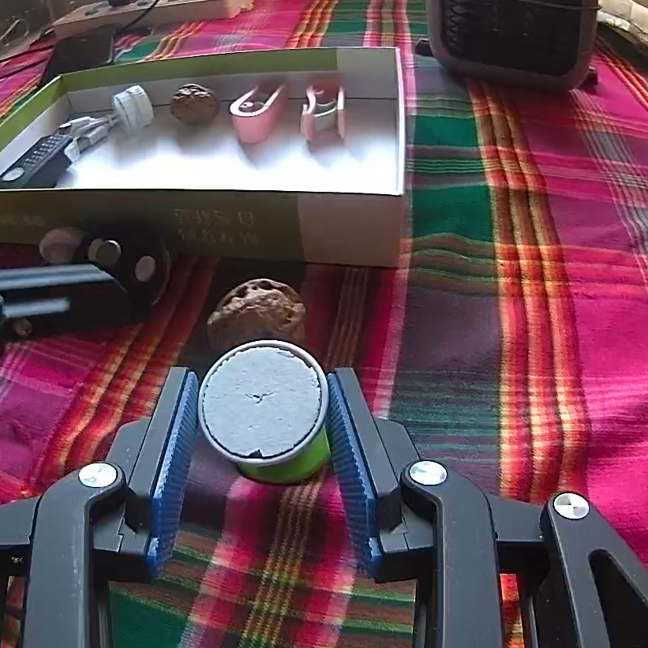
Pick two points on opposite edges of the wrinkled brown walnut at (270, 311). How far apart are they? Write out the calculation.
Actual size ≈ 3.1 cm
Edge pixels: (209, 316), (305, 309)
Apparent size = √((305 − 209)² + (316 − 309)²) = 96 px
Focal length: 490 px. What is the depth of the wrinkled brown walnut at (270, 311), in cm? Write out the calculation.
Depth = focal length × actual size / apparent size = 490 × 3.1 / 96 = 15.8 cm
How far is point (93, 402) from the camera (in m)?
0.162
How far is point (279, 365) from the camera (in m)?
0.122
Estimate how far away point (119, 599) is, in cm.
11.0
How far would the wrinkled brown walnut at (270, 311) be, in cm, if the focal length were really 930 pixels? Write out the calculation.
Depth = focal length × actual size / apparent size = 930 × 3.1 / 96 = 30.0 cm
